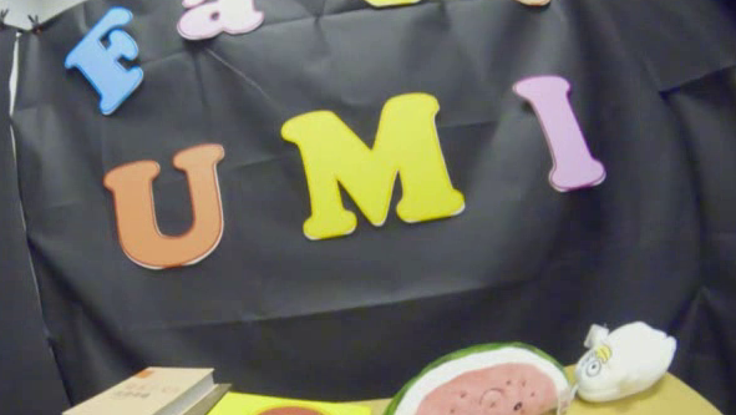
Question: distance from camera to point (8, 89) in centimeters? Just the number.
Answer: 84.3

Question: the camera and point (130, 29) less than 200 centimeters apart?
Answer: Yes

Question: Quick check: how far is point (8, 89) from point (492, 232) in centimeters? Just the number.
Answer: 146.9

